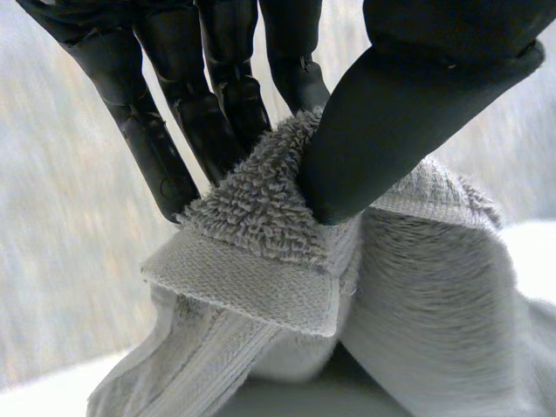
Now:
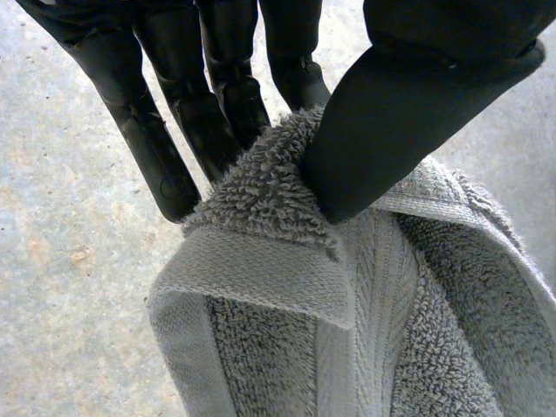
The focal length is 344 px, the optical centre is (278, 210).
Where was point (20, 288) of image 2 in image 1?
[48, 103]
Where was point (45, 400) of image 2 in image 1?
[71, 232]
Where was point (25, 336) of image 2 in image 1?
[52, 158]
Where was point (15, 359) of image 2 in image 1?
[41, 181]
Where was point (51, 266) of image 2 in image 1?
[82, 84]
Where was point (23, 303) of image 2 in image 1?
[50, 121]
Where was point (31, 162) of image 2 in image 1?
out of view
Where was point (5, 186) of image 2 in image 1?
out of view
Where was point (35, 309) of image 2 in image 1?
[63, 130]
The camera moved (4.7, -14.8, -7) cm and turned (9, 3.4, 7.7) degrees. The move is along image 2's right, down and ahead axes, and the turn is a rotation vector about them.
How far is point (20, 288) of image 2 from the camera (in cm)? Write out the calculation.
Same point in image 1: (48, 103)
Lens distortion: small
With the camera's turn undone = (48, 103) rotated by (-9, -3.4, -7.7) degrees = (16, 190)
Disparity in y = 190 - 288 = -98 px
Pixels from centre = 190 - 210 = -20 px
Depth = (focal length * move down - pixels from centre * move ahead) / disparity = (344 * (-14.8) - (-20) * (-7)) / (-98) = (-5091.2 - 140) / (-98) = -5231.2 / (-98) = 53.4 cm
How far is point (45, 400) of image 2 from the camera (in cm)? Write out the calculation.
Same point in image 1: (71, 232)
Lens distortion: small
With the camera's turn undone = (71, 232) rotated by (-9, -3.4, -7.7) degrees = (44, 320)
Disparity in y = 320 - 400 = -80 px
Pixels from centre = 320 - 210 = 110 px
Depth = (focal length * move down - pixels from centre * move ahead) / disparity = (344 * (-14.8) - 110 * (-7)) / (-80) = (-5091.2 - (-770)) / (-80) = -4321.2 / (-80) = 54.0 cm
